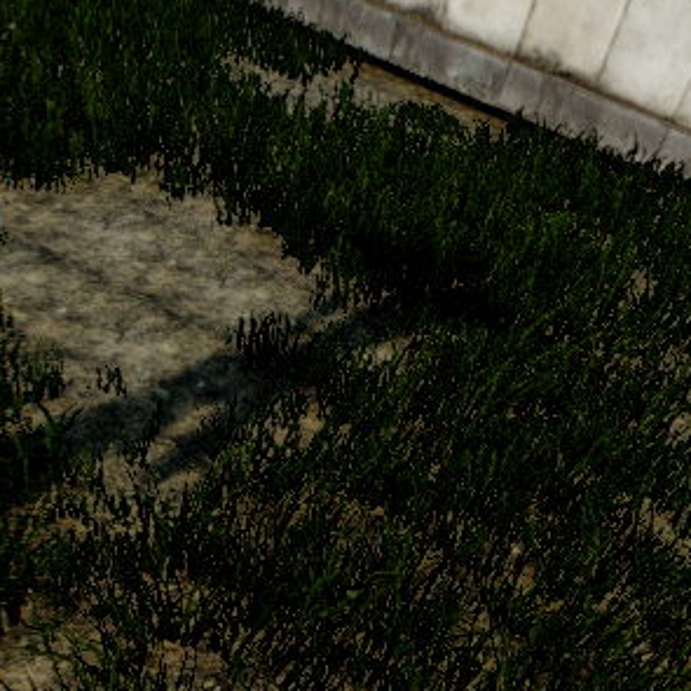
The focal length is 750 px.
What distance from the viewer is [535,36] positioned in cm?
1078

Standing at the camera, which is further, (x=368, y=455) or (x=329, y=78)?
(x=329, y=78)

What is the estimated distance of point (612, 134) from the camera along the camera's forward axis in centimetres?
1068

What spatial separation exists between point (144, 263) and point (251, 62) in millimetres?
5969

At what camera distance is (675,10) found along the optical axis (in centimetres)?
981

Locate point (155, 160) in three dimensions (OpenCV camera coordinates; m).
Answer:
(-1.62, -1.57, 6.95)

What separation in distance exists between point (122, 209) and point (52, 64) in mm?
2395

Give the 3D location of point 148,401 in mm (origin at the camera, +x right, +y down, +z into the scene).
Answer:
(-1045, 325, 4175)

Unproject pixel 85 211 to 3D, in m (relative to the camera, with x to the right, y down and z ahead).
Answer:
(-1.87, -0.94, 5.83)

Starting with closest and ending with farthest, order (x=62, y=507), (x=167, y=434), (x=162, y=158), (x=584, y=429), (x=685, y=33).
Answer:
1. (x=62, y=507)
2. (x=167, y=434)
3. (x=584, y=429)
4. (x=162, y=158)
5. (x=685, y=33)

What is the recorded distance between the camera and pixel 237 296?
17.5 feet

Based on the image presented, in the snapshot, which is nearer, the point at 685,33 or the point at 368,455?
the point at 368,455

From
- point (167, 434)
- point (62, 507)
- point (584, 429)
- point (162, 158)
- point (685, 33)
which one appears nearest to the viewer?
point (62, 507)

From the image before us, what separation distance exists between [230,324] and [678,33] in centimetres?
809

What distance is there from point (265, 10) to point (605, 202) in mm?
6537

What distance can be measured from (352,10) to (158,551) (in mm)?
10626

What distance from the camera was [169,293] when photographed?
5.15m

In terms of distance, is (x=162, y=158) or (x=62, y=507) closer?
(x=62, y=507)

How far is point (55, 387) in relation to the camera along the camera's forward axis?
4.00 m

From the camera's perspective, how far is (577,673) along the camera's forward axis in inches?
121

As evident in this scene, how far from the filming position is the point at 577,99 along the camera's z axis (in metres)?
10.8

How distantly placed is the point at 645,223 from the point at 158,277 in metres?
5.47

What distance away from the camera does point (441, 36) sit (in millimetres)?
11375
